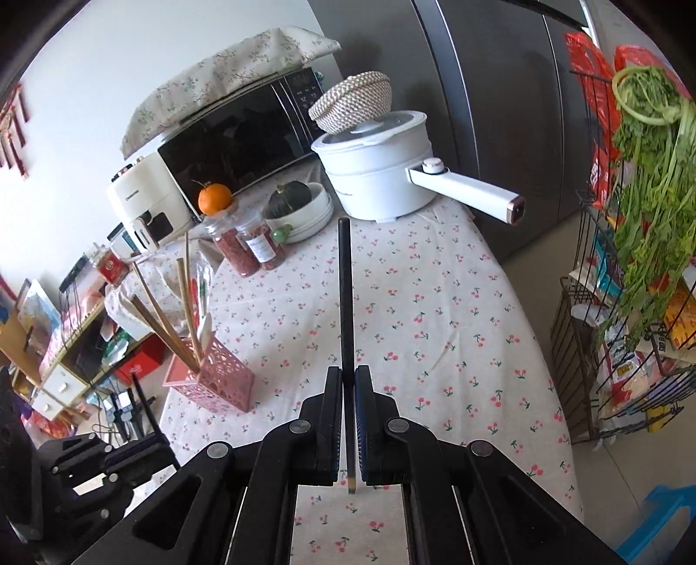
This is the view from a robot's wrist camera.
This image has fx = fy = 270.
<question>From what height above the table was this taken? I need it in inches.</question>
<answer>The camera is at 10.9 in.</answer>
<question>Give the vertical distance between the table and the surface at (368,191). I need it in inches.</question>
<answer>It's 3.3 in up.</answer>
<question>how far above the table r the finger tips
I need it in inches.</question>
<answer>The tips are 6.4 in up.</answer>
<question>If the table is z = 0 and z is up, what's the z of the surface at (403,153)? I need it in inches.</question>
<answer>Its height is 5.4 in.</answer>
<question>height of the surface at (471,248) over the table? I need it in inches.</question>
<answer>It's 0.0 in up.</answer>
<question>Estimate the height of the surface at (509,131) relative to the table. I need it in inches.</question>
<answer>Its height is 4.4 in.</answer>
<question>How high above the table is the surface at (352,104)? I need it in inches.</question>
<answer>Its height is 9.5 in.</answer>
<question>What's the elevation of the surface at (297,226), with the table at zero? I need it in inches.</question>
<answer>Its height is 2.0 in.</answer>
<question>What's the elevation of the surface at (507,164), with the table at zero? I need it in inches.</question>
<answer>Its height is 1.2 in.</answer>
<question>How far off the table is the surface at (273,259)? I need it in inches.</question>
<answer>It's 1.0 in up.</answer>
